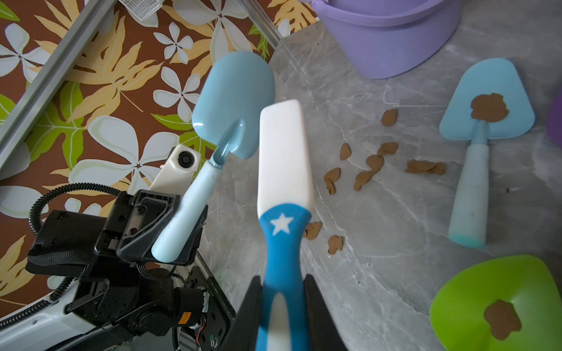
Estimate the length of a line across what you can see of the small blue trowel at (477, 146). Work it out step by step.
Real size: about 16.4 cm
Edge pixels: (453, 207), (511, 62)
Apparent size = sqrt((511 - 453)^2 + (207 - 62)^2) = 156 px
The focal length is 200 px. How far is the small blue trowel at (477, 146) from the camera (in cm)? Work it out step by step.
Distance = focal length * real size / apparent size = 200 * 16.4 / 156 = 21.0 cm
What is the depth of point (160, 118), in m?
0.569
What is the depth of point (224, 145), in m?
0.176
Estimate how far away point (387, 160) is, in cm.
28.3
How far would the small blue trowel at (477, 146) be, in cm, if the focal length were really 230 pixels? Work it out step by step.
Distance = focal length * real size / apparent size = 230 * 16.4 / 156 = 24.2 cm
